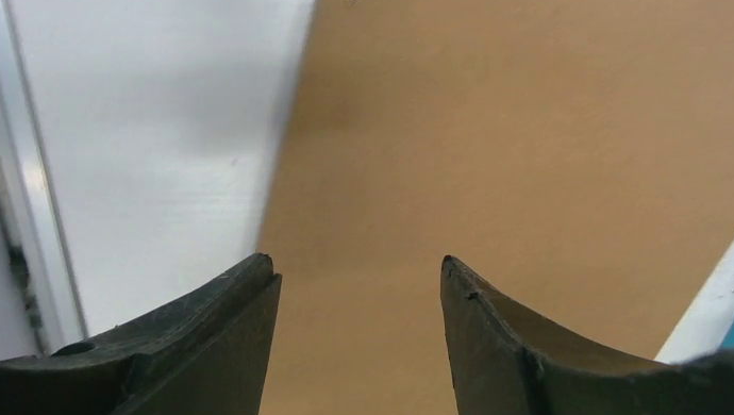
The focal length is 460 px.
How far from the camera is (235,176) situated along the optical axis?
0.679 ft

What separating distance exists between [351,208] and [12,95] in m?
0.146

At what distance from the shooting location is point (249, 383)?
116 mm

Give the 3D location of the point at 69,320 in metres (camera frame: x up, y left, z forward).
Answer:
(-0.062, 0.163, 0.251)

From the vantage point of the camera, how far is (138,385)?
0.064 meters

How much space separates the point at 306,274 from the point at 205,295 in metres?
0.132

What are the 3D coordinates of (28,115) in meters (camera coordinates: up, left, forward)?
(0.036, 0.133, 0.181)

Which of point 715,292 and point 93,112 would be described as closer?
point 93,112

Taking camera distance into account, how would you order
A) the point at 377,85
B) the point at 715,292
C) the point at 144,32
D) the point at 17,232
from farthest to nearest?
the point at 715,292 > the point at 17,232 > the point at 377,85 > the point at 144,32

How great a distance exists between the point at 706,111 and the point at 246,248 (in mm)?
259

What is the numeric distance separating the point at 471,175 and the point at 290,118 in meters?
0.095

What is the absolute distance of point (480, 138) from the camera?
225 mm

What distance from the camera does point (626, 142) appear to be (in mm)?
246

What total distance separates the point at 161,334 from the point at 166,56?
0.135 metres

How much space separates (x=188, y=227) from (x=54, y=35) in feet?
0.297

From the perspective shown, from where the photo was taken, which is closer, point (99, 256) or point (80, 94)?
point (80, 94)

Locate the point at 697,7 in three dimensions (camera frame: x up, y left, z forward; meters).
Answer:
(0.098, -0.162, 0.222)

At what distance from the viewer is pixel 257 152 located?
8.07 inches

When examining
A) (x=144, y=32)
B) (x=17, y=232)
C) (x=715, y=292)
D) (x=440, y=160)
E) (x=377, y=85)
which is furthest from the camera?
(x=715, y=292)

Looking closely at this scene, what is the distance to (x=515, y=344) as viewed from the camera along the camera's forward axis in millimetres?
77

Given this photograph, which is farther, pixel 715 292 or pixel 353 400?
pixel 715 292

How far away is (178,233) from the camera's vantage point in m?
0.213

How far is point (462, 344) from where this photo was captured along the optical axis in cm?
11.0
